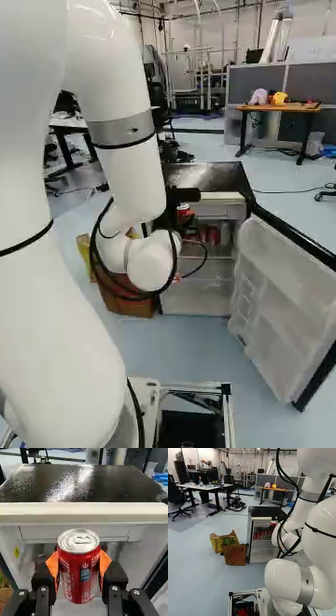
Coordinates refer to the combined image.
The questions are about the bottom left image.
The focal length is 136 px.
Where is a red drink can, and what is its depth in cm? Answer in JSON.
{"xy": [78, 577], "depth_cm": 17.6}
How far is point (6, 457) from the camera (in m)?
4.081
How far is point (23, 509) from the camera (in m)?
0.271
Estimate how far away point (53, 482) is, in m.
0.391
